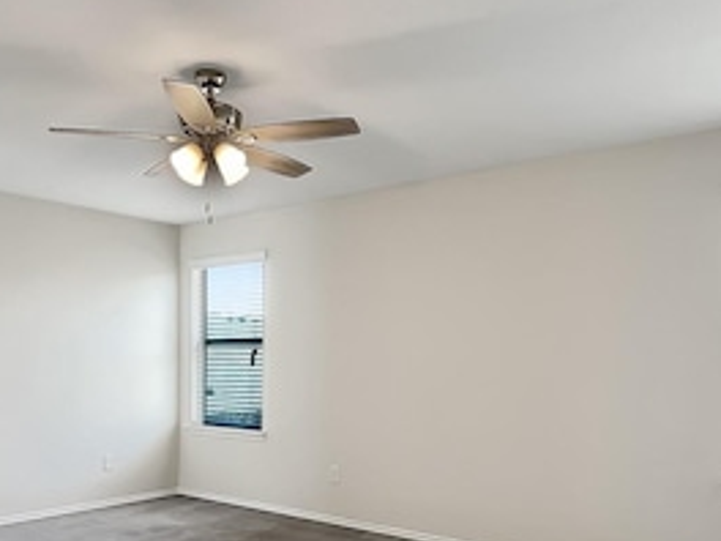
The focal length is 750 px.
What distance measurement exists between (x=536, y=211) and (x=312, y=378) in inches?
83.9

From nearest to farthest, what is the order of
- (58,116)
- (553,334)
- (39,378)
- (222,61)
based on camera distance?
(222,61), (58,116), (553,334), (39,378)

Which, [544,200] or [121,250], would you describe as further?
[121,250]

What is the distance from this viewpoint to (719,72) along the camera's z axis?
349 cm

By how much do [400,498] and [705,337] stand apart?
226 centimetres

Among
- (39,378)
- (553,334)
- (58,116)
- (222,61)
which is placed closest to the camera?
(222,61)

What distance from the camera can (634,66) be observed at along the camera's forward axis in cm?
341

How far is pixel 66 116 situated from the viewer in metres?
3.86

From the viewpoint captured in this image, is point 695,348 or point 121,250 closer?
point 695,348

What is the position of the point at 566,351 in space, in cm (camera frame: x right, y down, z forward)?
(122, 51, 460)

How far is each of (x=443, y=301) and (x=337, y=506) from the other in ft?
5.82

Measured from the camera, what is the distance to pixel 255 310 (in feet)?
20.7

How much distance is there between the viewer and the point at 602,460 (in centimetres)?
439

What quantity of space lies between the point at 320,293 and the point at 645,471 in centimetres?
264

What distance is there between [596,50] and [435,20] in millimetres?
741

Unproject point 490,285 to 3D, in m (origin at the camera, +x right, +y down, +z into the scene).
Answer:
(0.82, 0.13, 4.95)

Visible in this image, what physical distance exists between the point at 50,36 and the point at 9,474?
371 cm

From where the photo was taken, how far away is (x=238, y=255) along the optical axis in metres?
6.32

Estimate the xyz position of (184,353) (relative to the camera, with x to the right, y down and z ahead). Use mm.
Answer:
(-1640, 793, 6722)

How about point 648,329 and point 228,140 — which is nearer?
point 228,140

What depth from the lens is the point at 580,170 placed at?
467 cm

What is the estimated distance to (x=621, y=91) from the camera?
3.70 metres

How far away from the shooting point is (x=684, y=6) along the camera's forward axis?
2.87 metres
